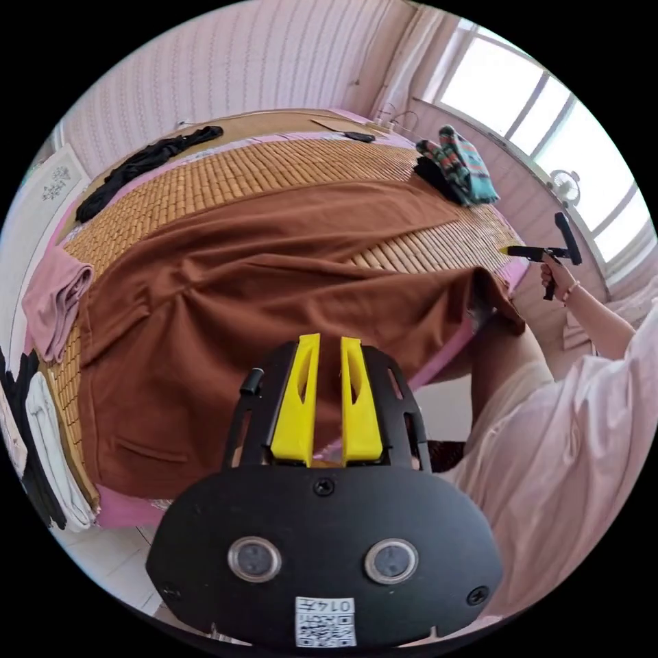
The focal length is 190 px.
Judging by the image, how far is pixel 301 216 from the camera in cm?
30.1

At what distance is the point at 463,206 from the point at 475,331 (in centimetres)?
47.2

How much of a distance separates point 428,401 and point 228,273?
0.798 metres

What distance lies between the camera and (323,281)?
0.768 ft

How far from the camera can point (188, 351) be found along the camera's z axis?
173 millimetres

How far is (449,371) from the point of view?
45.1 cm

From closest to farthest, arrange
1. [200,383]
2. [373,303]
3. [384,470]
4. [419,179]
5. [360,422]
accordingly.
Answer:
1. [384,470]
2. [360,422]
3. [200,383]
4. [373,303]
5. [419,179]

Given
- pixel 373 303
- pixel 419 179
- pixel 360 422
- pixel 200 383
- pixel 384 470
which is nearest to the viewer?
pixel 384 470

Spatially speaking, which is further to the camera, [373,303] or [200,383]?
[373,303]

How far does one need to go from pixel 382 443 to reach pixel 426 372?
232 millimetres

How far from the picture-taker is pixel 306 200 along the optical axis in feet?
1.057

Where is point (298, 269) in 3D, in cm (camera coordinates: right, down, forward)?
(-3.9, -8.1, 22.4)

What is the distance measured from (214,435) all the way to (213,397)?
4.1cm

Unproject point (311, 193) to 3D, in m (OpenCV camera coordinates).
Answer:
(-0.039, -0.291, 0.333)

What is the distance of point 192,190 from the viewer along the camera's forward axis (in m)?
0.292

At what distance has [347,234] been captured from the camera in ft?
0.908

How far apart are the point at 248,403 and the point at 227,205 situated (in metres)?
0.374

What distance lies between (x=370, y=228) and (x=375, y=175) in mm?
265

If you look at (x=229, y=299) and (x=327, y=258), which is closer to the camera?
(x=229, y=299)

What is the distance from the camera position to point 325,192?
0.340 m

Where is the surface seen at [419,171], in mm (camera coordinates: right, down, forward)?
(298, -553, 465)

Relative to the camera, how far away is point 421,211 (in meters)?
0.377
